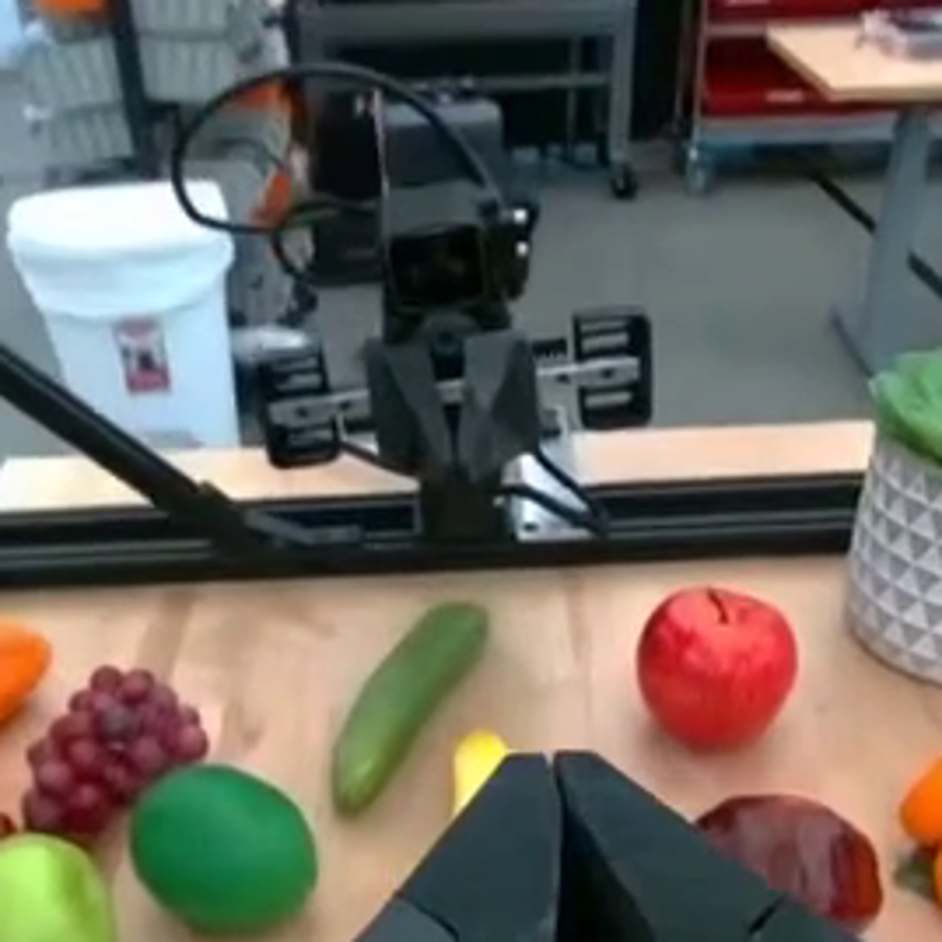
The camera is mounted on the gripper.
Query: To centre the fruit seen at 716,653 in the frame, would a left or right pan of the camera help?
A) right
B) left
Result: A)
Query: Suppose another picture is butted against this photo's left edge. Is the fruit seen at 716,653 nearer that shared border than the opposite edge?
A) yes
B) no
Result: B)
